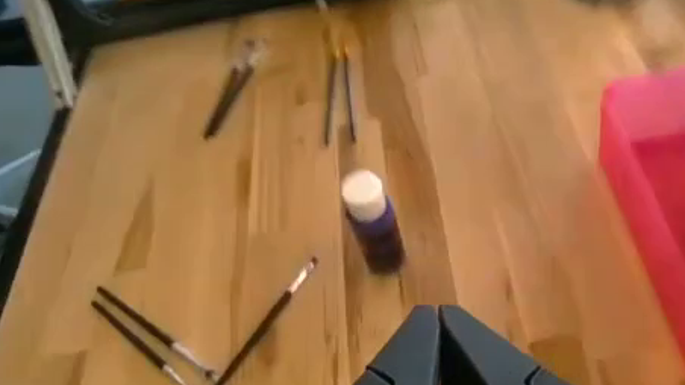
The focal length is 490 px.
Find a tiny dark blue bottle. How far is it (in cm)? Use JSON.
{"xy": [369, 209], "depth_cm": 32.8}
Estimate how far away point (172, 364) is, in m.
0.389
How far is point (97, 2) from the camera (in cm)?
64.4
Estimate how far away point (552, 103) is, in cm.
47.3
